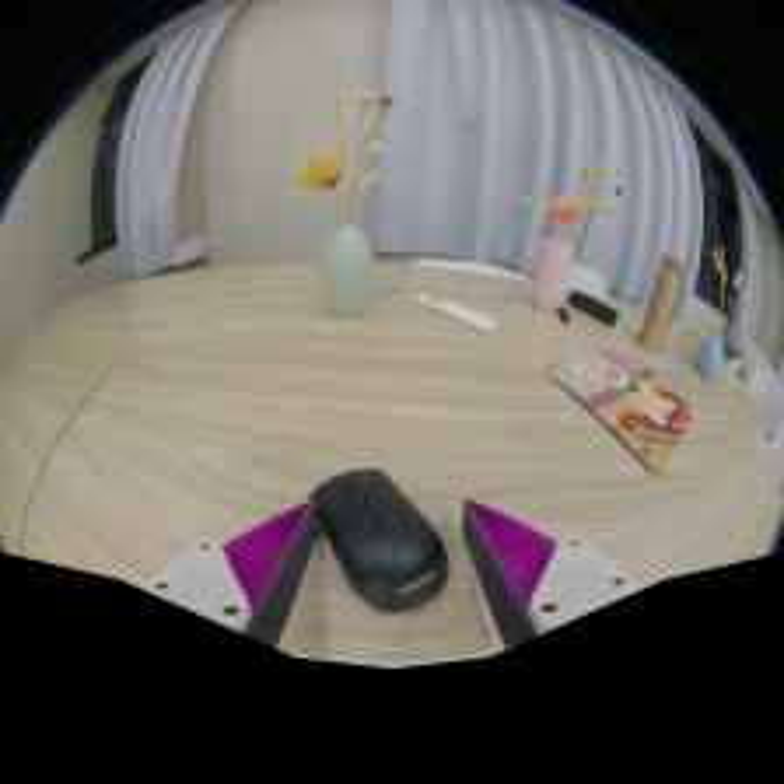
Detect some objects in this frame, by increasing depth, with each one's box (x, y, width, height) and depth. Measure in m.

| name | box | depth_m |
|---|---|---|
| black computer mouse | [312, 469, 136, 143] | 0.138 |
| yellow flower | [298, 150, 45, 42] | 0.298 |
| colorful illustrated booklet | [546, 346, 144, 126] | 0.339 |
| light green vase | [322, 224, 52, 94] | 0.374 |
| pink flower | [550, 196, 34, 28] | 0.380 |
| white remote control | [416, 294, 81, 38] | 0.471 |
| pink vase | [532, 238, 42, 74] | 0.484 |
| white chair | [570, 262, 39, 39] | 1.005 |

